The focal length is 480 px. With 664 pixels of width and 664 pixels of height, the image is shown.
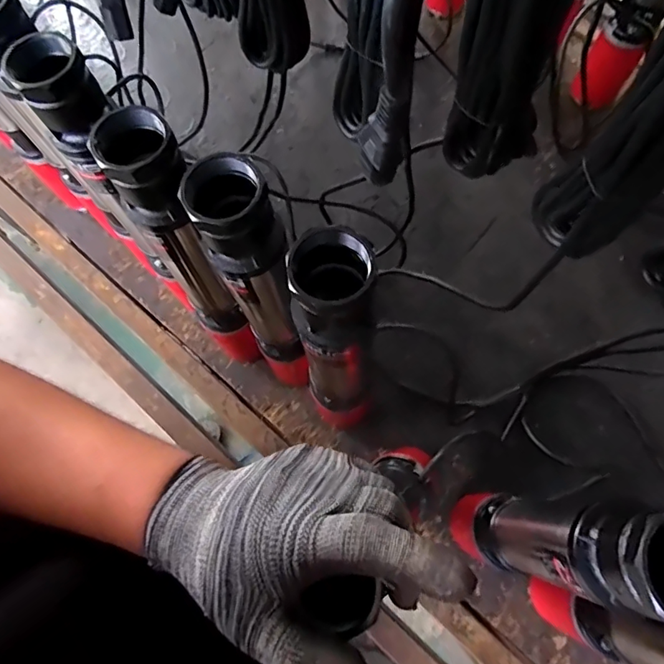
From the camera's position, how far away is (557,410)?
0.691 metres

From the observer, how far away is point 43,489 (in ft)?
0.930

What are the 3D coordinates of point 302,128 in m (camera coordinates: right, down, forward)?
(-0.053, -0.369, 0.868)

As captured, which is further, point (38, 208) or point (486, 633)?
point (38, 208)

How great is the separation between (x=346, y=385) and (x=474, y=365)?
26.5 centimetres

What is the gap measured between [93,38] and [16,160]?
1.011 feet

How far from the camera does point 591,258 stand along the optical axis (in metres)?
0.712

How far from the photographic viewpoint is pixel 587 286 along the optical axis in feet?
2.345

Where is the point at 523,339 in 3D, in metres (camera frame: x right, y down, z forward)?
(0.286, 0.011, 0.722)

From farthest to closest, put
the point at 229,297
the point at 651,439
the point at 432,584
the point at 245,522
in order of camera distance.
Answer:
the point at 651,439
the point at 229,297
the point at 245,522
the point at 432,584

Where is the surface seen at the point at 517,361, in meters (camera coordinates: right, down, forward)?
(0.272, 0.043, 0.711)

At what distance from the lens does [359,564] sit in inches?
8.14

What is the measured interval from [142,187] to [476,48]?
24.6 centimetres

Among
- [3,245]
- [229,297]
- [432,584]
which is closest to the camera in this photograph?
[432,584]

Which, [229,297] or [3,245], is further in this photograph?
[3,245]

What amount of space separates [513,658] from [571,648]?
0.072m

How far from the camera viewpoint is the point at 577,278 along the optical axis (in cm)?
72.1

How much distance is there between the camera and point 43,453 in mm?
292

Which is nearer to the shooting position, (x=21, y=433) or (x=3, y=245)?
(x=21, y=433)

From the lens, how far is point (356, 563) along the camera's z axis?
0.207 m

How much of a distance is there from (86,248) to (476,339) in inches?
26.93

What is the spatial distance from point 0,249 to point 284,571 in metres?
0.839

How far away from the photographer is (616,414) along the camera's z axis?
0.682m
